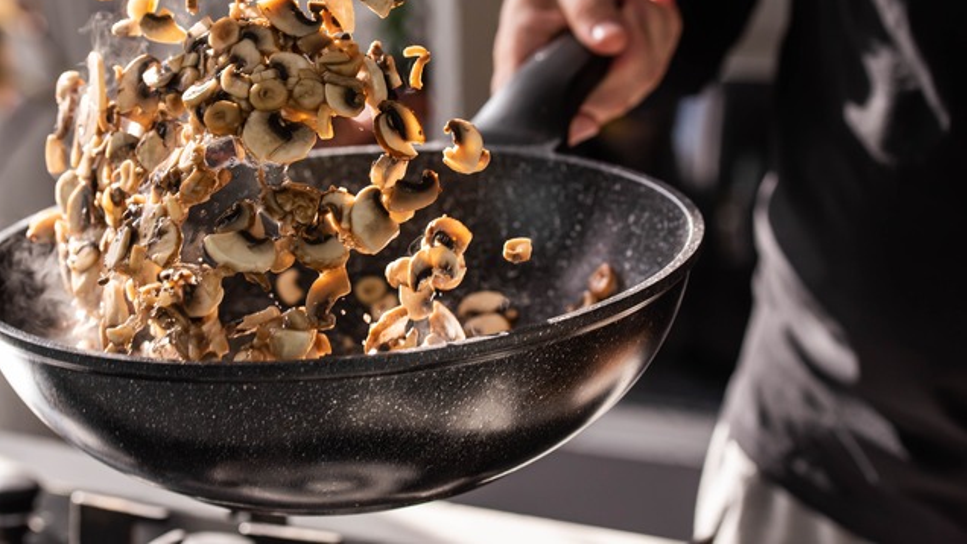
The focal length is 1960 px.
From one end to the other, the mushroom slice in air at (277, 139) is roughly 1.1 in.
